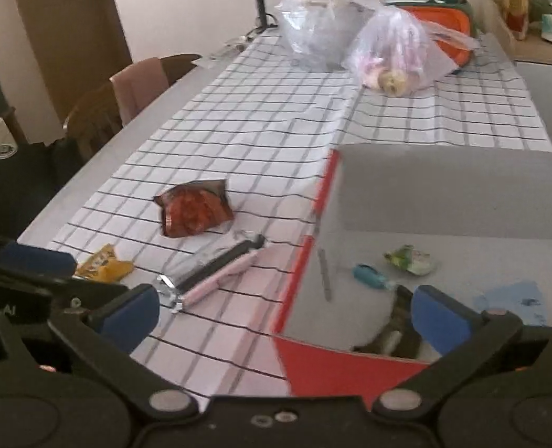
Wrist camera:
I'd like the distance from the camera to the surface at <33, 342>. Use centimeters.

About 7.3 centimeters

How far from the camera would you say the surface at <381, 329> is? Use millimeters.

About 301 millimeters

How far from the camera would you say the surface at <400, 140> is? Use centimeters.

About 54.4 centimeters

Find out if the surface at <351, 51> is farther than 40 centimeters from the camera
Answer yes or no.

Yes

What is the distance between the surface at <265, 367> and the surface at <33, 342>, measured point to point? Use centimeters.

About 27.4 centimeters

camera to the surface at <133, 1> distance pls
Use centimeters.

About 118.4 centimeters

